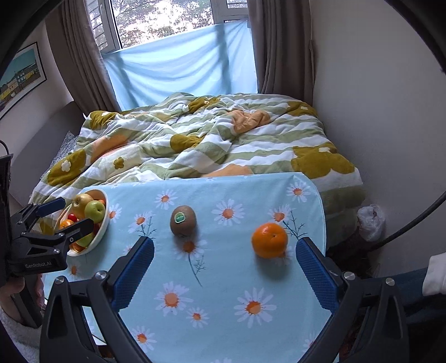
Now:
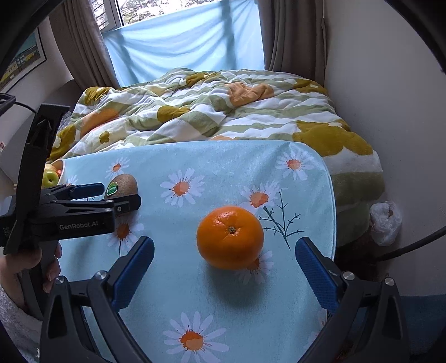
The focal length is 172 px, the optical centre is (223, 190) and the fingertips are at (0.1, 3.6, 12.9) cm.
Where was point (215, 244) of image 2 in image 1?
[267, 244]
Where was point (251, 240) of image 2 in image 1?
[283, 240]
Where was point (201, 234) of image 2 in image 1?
[256, 240]
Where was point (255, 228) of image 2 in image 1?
[284, 233]
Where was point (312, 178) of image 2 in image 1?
[310, 200]
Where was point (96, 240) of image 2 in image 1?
[162, 256]
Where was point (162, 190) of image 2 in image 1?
[214, 216]
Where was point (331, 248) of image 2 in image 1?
[323, 246]
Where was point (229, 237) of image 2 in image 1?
[273, 239]
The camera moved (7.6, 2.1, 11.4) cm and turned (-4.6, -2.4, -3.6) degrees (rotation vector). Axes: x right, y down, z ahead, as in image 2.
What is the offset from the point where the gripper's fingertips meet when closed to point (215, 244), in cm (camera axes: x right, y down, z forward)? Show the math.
Same point in image 1: (267, 244)
Lens distortion: too large to triangulate
Depth by eye ≈ 13.0 cm
Right of the camera = (x - centre x) · depth / focal length = (215 - 223) · 13.0 / 172 = -0.6 cm
Down from the camera = (y - centre y) · depth / focal length = (244 - 190) · 13.0 / 172 = 4.1 cm
From the fingertips = (right, down, depth) - fingertips = (-0.6, 4.1, 13.0) - (0.1, 3.6, 12.9) = (-0.7, 0.5, 0.1) cm
Between the fingers? yes
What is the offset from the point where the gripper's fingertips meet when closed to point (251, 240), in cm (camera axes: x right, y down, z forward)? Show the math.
Same point in image 1: (283, 240)
Lens distortion: too large to triangulate
Depth by eye ≈ 13.1 cm
Right of the camera = (x - centre x) · depth / focal length = (251 - 223) · 13.1 / 172 = 2.1 cm
Down from the camera = (y - centre y) · depth / focal length = (240 - 190) · 13.1 / 172 = 3.8 cm
From the fingertips = (right, down, depth) - fingertips = (2.1, 3.8, 13.1) - (0.1, 3.6, 12.9) = (2.0, 0.2, 0.2) cm
Between the fingers? maybe
